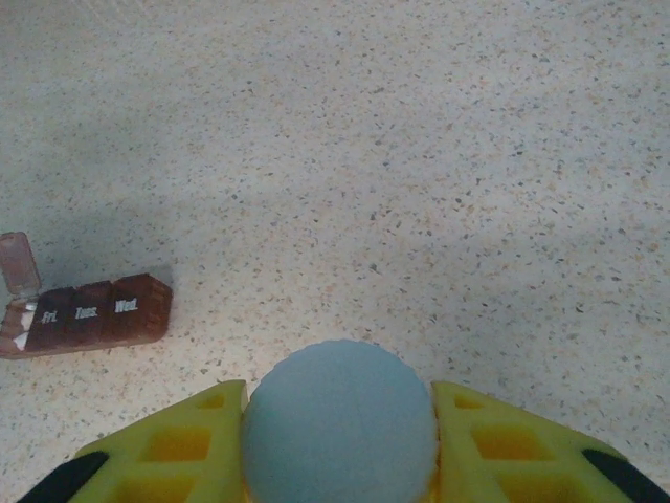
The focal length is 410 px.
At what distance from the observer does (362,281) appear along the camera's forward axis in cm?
22.2

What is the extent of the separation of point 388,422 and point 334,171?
0.203 m

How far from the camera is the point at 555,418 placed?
170 millimetres

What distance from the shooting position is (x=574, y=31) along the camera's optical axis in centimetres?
24.8

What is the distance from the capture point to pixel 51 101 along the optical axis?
398mm

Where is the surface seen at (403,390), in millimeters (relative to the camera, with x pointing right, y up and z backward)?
(14, -27, -82)

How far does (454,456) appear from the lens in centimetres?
6.3

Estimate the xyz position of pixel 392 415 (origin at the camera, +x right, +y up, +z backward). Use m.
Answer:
(0.010, -0.029, -0.075)

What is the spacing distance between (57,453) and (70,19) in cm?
46.4

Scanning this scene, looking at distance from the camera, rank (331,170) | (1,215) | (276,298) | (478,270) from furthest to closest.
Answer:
(1,215) > (331,170) > (276,298) > (478,270)

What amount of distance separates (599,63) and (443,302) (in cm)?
16.9

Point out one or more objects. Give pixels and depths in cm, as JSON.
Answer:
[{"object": "table", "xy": [441, 157], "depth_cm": 23.9}, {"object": "pill box", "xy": [89, 311], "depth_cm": 24.0}, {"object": "end lid", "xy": [16, 262], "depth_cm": 26.0}]

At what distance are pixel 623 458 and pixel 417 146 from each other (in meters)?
0.210

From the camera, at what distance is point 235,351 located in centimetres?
22.7

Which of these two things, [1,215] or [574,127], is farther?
[1,215]

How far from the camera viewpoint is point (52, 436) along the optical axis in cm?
24.0

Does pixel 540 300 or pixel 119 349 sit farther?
pixel 119 349

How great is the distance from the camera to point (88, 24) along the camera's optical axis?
0.441m
